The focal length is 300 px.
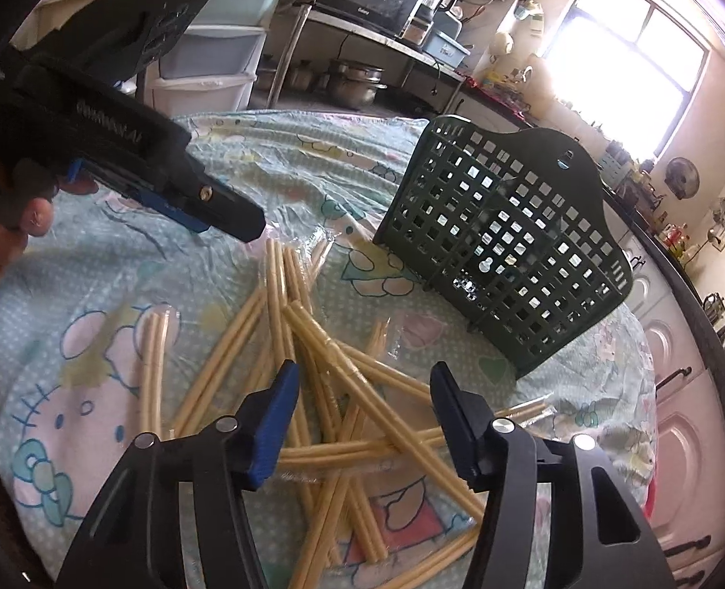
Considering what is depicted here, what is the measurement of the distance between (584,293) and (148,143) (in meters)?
0.23

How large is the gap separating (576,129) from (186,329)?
7.617ft

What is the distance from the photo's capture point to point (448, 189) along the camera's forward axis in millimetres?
188

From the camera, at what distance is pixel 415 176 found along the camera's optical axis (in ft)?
0.65

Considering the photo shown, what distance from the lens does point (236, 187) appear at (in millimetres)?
228

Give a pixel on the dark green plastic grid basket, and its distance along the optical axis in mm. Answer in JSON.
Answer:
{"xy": [502, 239], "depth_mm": 183}

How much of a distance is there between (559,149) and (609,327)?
0.33 metres

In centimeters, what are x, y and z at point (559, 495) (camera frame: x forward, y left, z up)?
(5.1, -5.2, -5.4)

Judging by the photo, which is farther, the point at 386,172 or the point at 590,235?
the point at 386,172

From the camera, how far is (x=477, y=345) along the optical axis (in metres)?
0.21

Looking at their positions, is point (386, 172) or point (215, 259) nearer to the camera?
point (215, 259)

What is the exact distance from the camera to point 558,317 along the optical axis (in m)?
0.17

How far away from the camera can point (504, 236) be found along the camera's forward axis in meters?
0.18

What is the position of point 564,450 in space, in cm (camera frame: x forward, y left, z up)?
(6.1, -5.8, -4.5)

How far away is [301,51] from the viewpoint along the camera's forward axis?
93.8 centimetres

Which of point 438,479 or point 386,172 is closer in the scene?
point 438,479

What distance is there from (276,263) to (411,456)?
5.47 inches

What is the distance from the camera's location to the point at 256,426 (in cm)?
7.3
